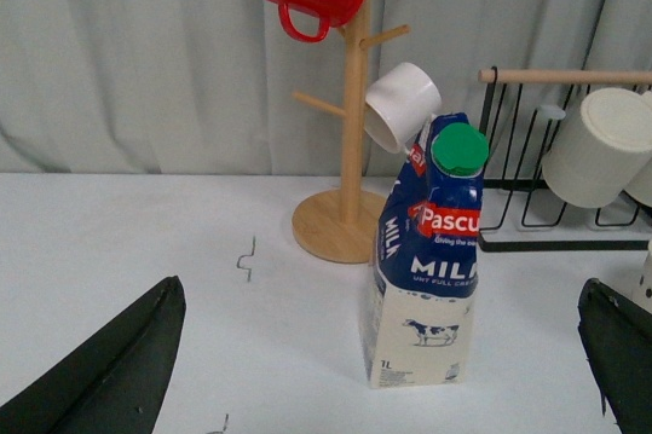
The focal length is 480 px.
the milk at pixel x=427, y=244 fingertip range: 0.19 m.
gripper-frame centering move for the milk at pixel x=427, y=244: Right: 0.05 m and down: 0.10 m.
